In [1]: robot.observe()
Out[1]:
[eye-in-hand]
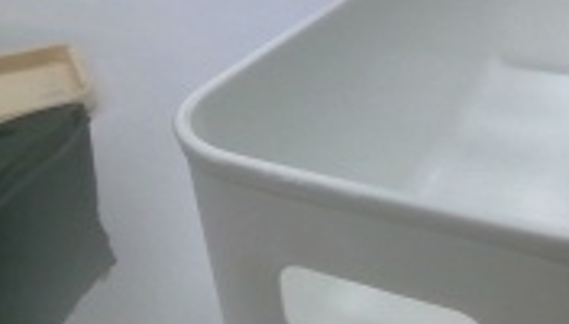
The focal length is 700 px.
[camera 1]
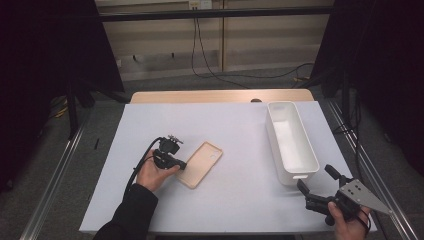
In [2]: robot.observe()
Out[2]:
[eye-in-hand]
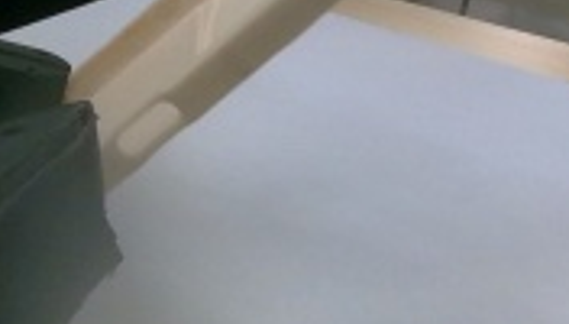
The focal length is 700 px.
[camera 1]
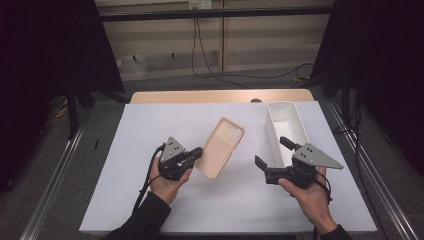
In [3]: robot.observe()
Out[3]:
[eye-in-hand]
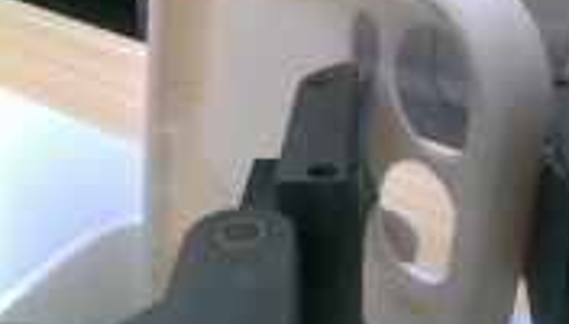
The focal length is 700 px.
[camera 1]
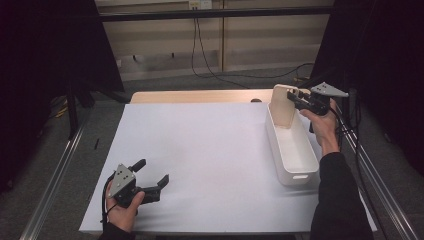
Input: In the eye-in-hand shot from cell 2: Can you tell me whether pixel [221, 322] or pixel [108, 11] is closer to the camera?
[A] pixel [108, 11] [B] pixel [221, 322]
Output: [B]
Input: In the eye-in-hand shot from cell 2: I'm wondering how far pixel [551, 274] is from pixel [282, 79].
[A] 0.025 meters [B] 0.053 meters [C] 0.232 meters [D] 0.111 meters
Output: [C]
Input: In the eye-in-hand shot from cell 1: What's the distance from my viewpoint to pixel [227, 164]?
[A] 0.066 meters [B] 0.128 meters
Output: [B]
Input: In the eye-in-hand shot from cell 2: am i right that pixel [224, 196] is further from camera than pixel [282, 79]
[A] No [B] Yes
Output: [A]
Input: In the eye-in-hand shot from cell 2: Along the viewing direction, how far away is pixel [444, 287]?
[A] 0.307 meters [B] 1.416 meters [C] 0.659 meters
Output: [A]
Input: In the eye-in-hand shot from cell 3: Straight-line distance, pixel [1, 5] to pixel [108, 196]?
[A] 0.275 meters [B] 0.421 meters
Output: [A]
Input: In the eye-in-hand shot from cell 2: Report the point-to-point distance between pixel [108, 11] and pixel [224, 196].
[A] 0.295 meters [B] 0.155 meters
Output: [A]
